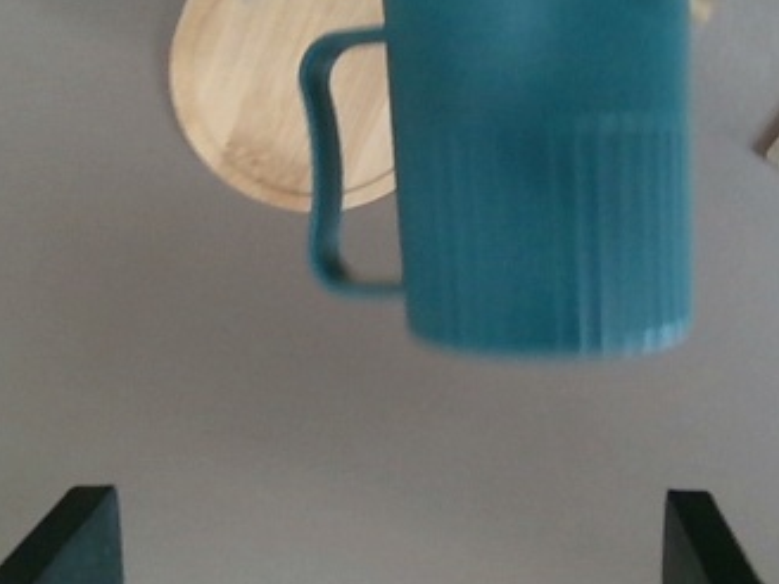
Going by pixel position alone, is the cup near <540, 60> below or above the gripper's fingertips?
In the frame, the cup near <540, 60> is above the gripper's fingertips.
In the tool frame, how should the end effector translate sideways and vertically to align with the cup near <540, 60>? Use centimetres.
It's 2.8 cm to the right and 8.7 cm up in the gripper's frame.
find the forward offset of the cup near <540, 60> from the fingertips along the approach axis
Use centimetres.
2.4 cm more.
